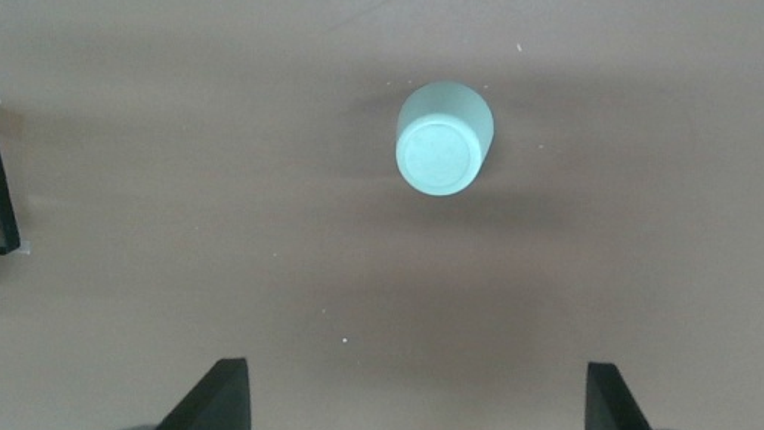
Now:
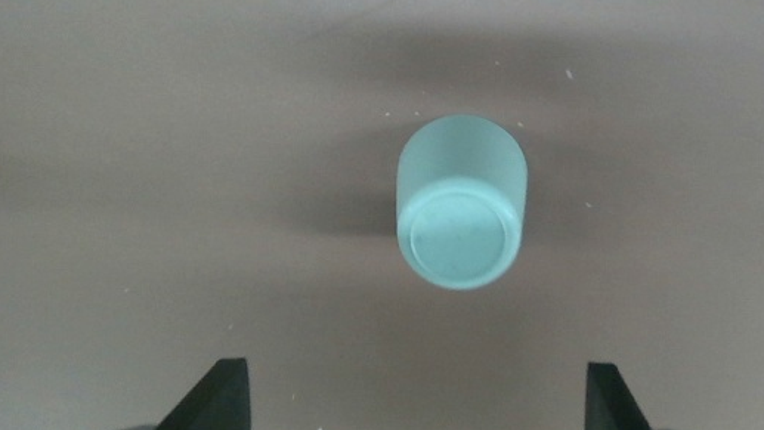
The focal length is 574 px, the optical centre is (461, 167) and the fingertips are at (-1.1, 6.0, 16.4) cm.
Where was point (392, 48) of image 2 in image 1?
[390, 35]
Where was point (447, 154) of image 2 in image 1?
[430, 101]
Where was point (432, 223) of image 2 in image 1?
[418, 145]
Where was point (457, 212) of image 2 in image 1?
[436, 137]
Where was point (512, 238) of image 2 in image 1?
[476, 156]
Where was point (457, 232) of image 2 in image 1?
[436, 151]
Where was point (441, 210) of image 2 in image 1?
[425, 136]
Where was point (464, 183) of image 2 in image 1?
[442, 118]
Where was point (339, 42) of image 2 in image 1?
[351, 32]
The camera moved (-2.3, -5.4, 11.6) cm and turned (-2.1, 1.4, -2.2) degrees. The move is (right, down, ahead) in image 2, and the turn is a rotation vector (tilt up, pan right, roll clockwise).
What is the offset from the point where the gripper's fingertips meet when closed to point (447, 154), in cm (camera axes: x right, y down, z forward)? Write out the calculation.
In image 1: (430, 101)
Lens distortion: small
Without the rotation = (430, 101) rotated by (2.1, -1.4, 2.2) degrees = (419, 78)
Disparity in y = 78 - 154 = -76 px
Pixels from centre = 78 - 167 = -89 px
Depth = (focal length × move down - pixels from centre × move ahead) / disparity = (574 × (-5.4) - (-89) × 11.6) / (-76) = (-3099.6 - (-1032.4)) / (-76) = -2067.2 / (-76) = 27.2 cm
Right of the camera = (x - centre x) × depth / focal length = (447 - 461) × 27.2 / 574 = -0.7 cm
Down from the camera = (y - centre y) × depth / focal length = (154 - 167) × 27.2 / 574 = -0.6 cm
From the fingertips = (right, down, depth) - fingertips = (-0.7, -0.6, 27.2) - (-1.1, 6.0, 16.4) = (0.4, -6.6, 10.8) cm
Between the fingers? no
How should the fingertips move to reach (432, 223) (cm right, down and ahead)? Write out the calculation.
In image 1: (418, 145)
Lens distortion: small
Without the rotation = (418, 145) rotated by (2.1, -1.4, 2.2) degrees = (405, 122)
Disparity in y = 122 - 223 = -101 px
Pixels from centre = 122 - 167 = -45 px
Depth = (focal length × move down - pixels from centre × move ahead) / disparity = (574 × (-5.4) - (-45) × 11.6) / (-101) = (-3099.6 - (-522)) / (-101) = -2577.6 / (-101) = 25.5 cm
Right of the camera = (x - centre x) × depth / focal length = (432 - 461) × 25.5 / 574 = -1.3 cm
Down from the camera = (y - centre y) × depth / focal length = (223 - 167) × 25.5 / 574 = 2.5 cm
From the fingertips = (right, down, depth) - fingertips = (-1.3, 2.5, 25.5) - (-1.1, 6.0, 16.4) = (-0.2, -3.5, 9.1) cm
Between the fingers? no
